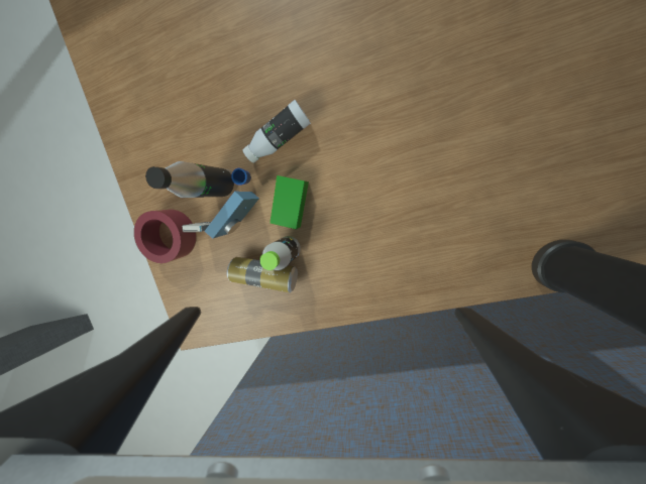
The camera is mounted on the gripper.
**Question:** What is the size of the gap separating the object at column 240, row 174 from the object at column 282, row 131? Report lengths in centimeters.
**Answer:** Around 2.4 cm

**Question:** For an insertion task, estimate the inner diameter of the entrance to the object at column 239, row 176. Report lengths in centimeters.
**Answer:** Around 2.6 cm

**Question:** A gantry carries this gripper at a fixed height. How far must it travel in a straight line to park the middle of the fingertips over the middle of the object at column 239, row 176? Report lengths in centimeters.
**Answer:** Around 24.6 cm

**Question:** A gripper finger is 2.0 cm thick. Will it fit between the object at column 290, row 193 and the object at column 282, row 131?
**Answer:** Yes

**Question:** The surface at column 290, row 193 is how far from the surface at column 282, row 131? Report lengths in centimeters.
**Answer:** Around 10.6 cm

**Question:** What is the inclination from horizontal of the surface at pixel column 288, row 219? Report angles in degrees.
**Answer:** Around 0°

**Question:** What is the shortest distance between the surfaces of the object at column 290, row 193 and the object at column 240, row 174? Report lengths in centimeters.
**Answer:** Around 6.3 cm

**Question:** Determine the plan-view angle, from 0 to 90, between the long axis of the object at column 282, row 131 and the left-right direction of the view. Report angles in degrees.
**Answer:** Around 34°

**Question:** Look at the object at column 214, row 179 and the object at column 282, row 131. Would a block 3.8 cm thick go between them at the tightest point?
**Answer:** Yes

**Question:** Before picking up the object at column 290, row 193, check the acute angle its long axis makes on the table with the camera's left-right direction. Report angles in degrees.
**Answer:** Around 79°

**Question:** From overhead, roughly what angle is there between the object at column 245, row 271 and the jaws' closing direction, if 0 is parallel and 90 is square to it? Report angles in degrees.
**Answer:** Around 7°

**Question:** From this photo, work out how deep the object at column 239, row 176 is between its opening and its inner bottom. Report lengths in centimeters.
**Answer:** Around 1.7 cm

